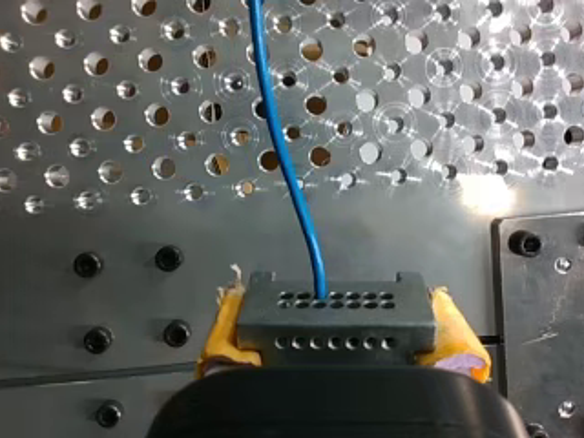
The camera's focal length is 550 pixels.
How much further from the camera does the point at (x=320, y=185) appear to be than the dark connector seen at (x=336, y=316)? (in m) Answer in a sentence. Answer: Taking the dark connector seen at (x=336, y=316) as the reference, the point at (x=320, y=185) is farther away by 0.103 m.
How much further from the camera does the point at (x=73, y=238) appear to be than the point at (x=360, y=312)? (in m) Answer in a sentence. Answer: Taking the point at (x=360, y=312) as the reference, the point at (x=73, y=238) is farther away by 0.105 m.
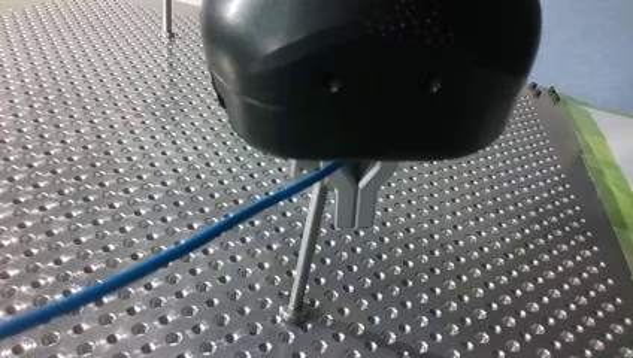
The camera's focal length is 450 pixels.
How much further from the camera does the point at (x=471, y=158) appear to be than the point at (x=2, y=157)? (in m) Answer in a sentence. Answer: Taking the point at (x=2, y=157) as the reference, the point at (x=471, y=158) is farther away by 0.129 m.
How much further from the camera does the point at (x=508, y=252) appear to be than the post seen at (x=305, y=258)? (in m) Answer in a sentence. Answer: Taking the post seen at (x=305, y=258) as the reference, the point at (x=508, y=252) is farther away by 0.116 m.
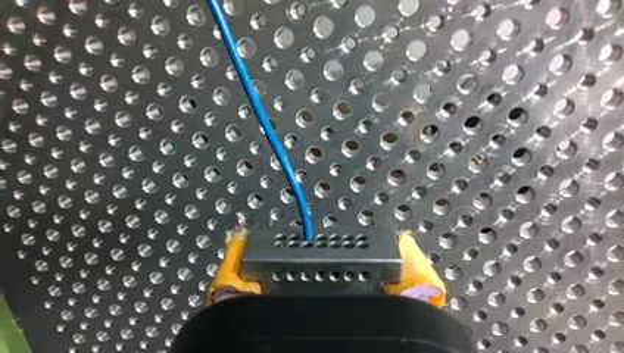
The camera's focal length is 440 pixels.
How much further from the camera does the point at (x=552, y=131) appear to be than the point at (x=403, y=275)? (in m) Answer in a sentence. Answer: Taking the point at (x=403, y=275) as the reference, the point at (x=552, y=131) is farther away by 0.097 m.
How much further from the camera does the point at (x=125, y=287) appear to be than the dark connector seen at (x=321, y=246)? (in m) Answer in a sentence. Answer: Taking the dark connector seen at (x=321, y=246) as the reference, the point at (x=125, y=287) is farther away by 0.175 m.
